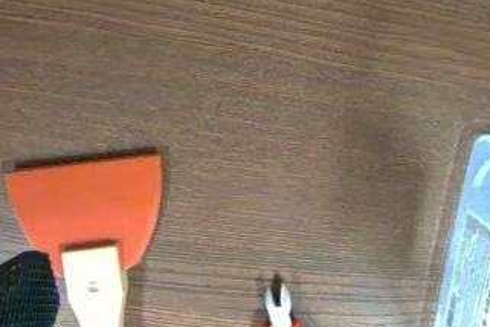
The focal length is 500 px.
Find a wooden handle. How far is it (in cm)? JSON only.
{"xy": [95, 274], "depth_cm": 30.9}
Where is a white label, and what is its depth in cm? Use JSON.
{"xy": [481, 243], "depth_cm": 28.3}
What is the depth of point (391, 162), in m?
0.333
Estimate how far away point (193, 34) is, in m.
0.322
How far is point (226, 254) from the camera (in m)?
0.330
